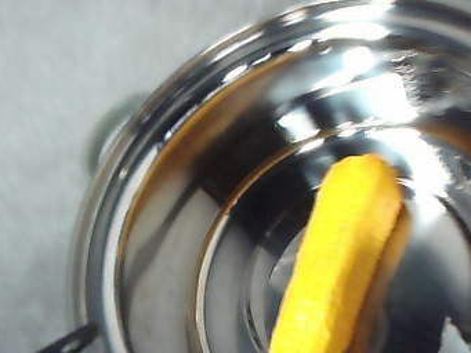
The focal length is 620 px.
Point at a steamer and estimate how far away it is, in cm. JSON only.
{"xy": [138, 166], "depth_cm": 32.6}
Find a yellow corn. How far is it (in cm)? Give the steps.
Location: (337, 277)
Opposite edges: (294, 264), (367, 292)
Span in pixels = √((367 - 294)² + (292 - 264)²) = 78 px
Physical span ≈ 3.9 cm
Distance = focal length × physical span / span in pixels = 620 × 3.9 / 78 = 31.0 cm
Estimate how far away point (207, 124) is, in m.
0.343
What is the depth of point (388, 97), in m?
0.328
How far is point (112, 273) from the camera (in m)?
0.301
